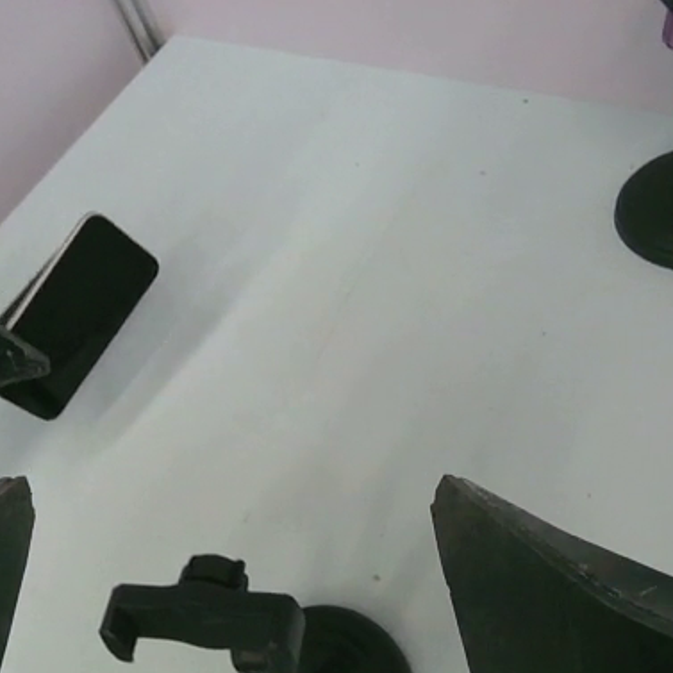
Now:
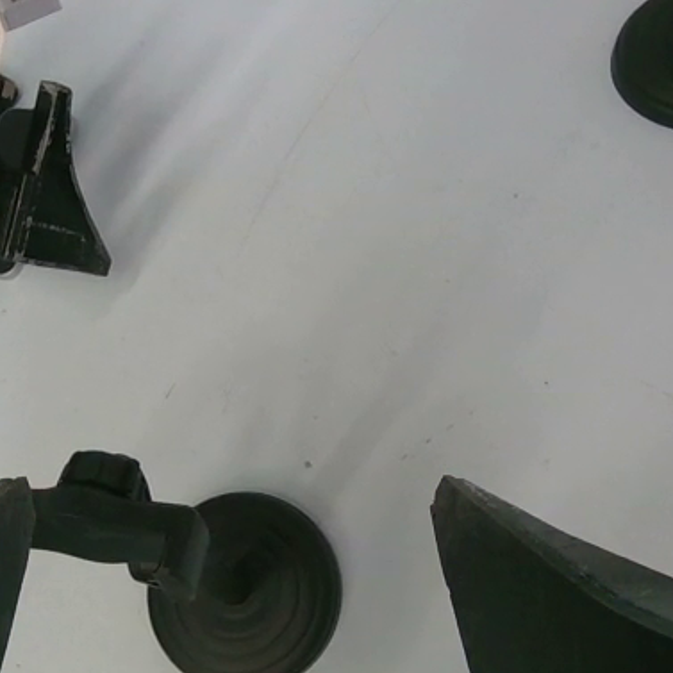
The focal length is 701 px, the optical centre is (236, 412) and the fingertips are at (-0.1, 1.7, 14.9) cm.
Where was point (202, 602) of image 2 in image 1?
out of view
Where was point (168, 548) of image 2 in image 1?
[275, 629]
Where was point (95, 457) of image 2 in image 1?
[210, 559]
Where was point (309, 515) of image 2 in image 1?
[381, 625]
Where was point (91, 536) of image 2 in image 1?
[208, 622]
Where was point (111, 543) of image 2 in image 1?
[224, 629]
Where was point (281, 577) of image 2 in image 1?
out of view
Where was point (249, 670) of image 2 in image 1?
out of view
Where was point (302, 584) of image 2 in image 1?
out of view
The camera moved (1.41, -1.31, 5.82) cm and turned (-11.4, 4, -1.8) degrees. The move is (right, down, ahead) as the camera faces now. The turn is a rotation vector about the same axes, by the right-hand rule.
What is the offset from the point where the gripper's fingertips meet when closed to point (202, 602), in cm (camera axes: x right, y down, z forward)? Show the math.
Match in image 1: out of view, so can't triangulate
Depth ≈ 39.8 cm
Right of the camera = (x − centre x) × depth / focal length = (202 − 236) × 39.8 / 701 = -1.9 cm
Down from the camera = (y − centre y) × depth / focal length = (602 − 412) × 39.8 / 701 = 10.8 cm
From the fingertips = (right, down, depth) − fingertips = (-1.9, 10.8, 39.8) − (-0.1, 1.7, 14.9) = (-1.8, 9.1, 24.9) cm
If I closed now, would that point be between the fingertips? no
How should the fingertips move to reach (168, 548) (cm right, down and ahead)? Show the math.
Match in image 1: (275, 629)
Lens distortion: small
Corrected for the turn = (275, 629) rotated by (11.4, -4, 1.8) degrees = (221, 483)
Disparity in y = 483 − 548 = -65 px
Pixels from centre = 483 − 412 = 71 px
Depth = (focal length × move down − pixels from centre × move ahead) / disparity = (701 × (-1.31) − 71 × 5.82) / (-65) = (-918.31 − 413.22) / (-65) = -1331.53 / (-65) = 20.5 cm
Right of the camera = (x − centre x) × depth / focal length = (168 − 236) × 20.5 / 701 = -2.0 cm
Down from the camera = (y − centre y) × depth / focal length = (548 − 412) × 20.5 / 701 = 4.0 cm
From the fingertips = (right, down, depth) − fingertips = (-2.0, 4.0, 20.5) − (-0.1, 1.7, 14.9) = (-1.9, 2.3, 5.6) cm
If I closed now, would that point be between the fingertips? no
